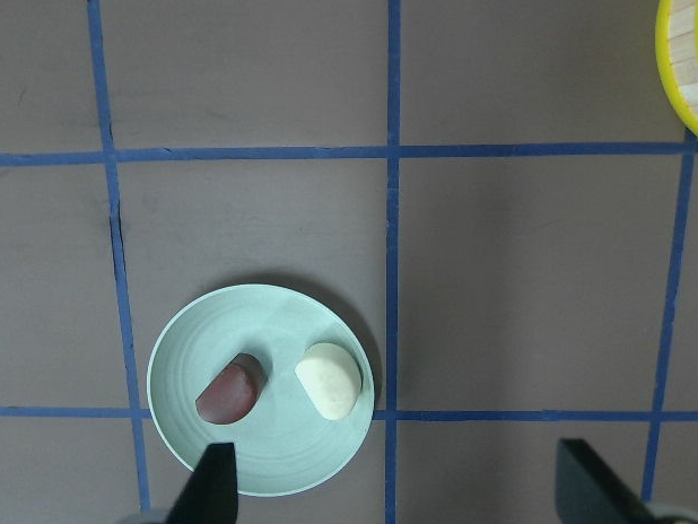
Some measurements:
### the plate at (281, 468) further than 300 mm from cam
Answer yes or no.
Yes

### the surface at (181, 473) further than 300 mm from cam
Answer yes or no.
Yes

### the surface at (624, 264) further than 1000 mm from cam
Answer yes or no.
No

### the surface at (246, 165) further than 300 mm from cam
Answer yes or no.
Yes

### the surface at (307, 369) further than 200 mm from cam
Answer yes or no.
Yes

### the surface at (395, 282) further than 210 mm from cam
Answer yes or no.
Yes

